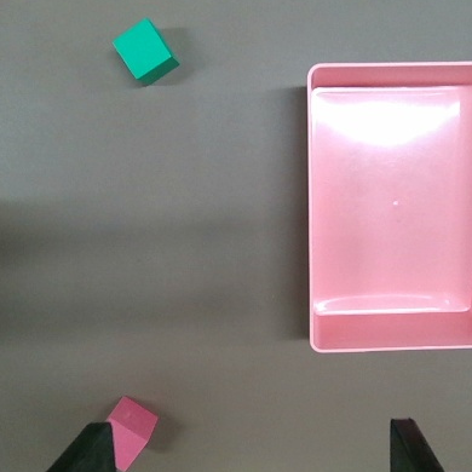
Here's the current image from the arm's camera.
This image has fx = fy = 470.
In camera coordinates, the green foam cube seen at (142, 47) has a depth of 52 centimetres.
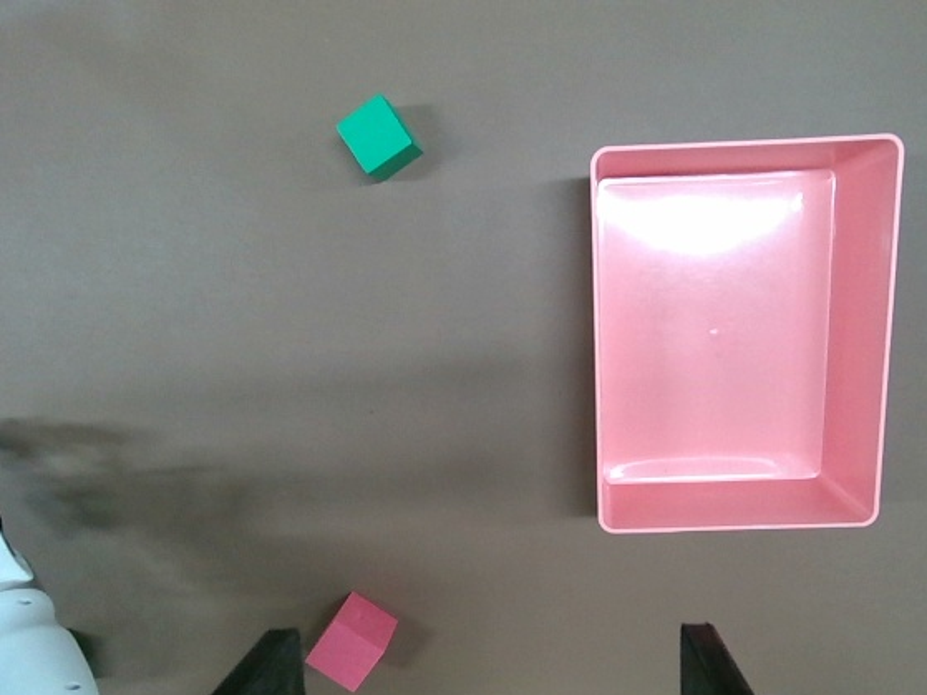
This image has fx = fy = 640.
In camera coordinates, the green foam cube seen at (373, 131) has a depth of 55 centimetres.
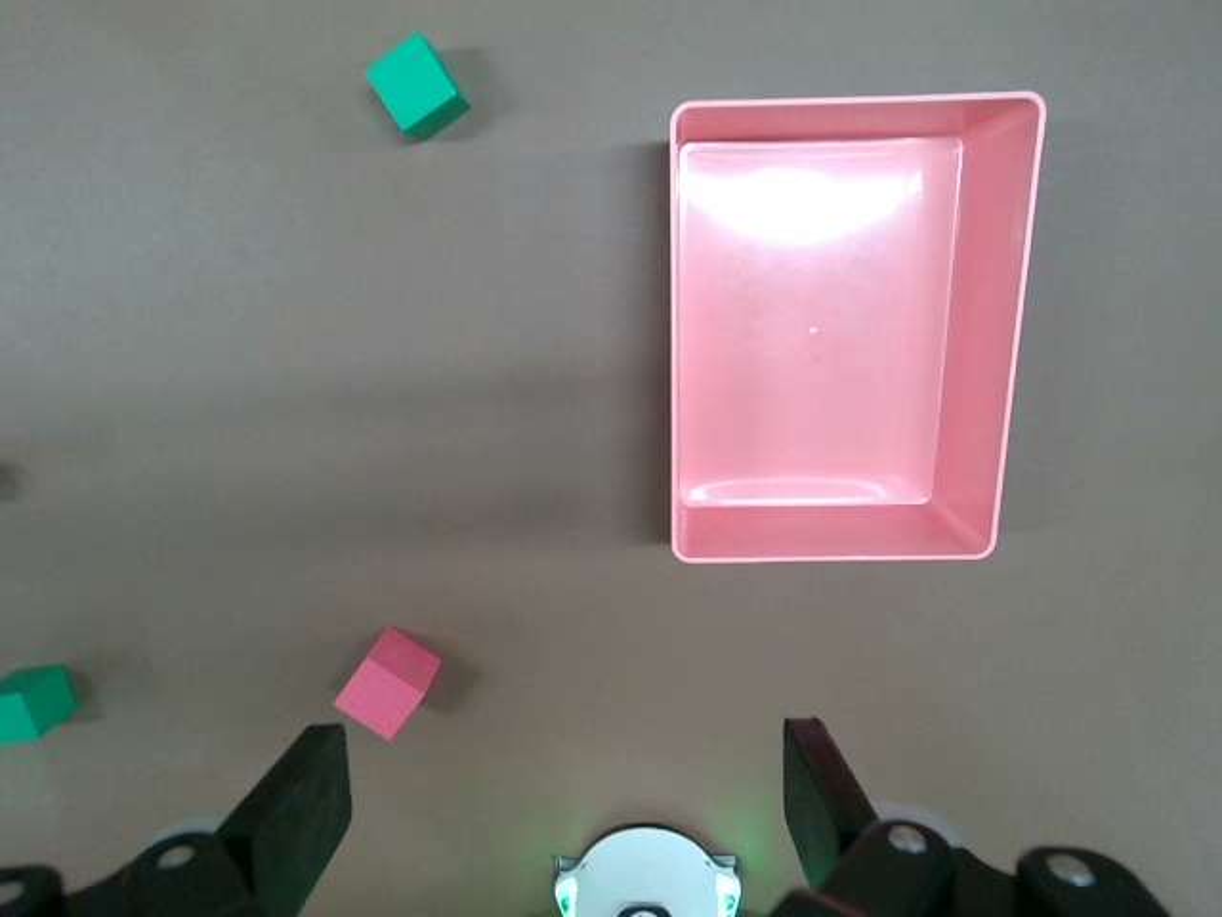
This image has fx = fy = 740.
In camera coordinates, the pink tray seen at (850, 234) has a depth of 59 centimetres.
